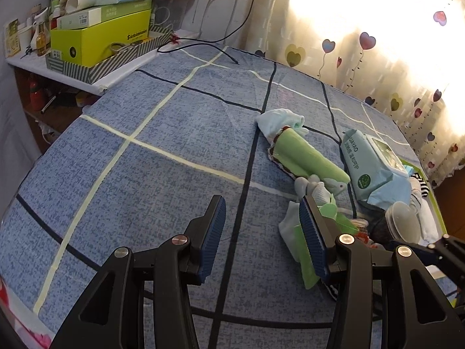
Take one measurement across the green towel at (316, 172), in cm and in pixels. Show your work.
Physical span ≈ 11.1 cm
Opposite edges: (274, 138), (340, 192)
Apparent span = sqrt((340 - 274)^2 + (192 - 138)^2) = 85 px
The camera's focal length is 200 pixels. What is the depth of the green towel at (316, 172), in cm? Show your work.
Depth = focal length * physical span / apparent span = 200 * 11.1 / 85 = 26.1 cm
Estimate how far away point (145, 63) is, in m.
0.37
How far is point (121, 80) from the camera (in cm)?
29.5
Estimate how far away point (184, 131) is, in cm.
26.9
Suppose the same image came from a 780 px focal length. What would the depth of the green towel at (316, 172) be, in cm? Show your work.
Depth = focal length * physical span / apparent span = 780 * 11.1 / 85 = 101.9 cm
